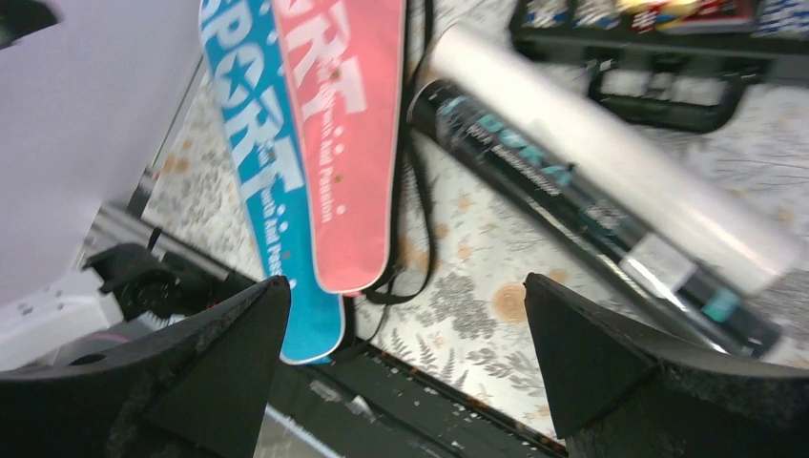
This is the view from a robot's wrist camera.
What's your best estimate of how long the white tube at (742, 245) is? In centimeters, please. Roughly 38.9 centimetres.
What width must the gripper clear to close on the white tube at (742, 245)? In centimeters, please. Roughly 6.1 centimetres.
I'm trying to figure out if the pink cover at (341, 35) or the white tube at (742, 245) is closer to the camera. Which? The white tube.
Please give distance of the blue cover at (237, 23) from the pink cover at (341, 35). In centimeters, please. Roughly 22.6 centimetres.
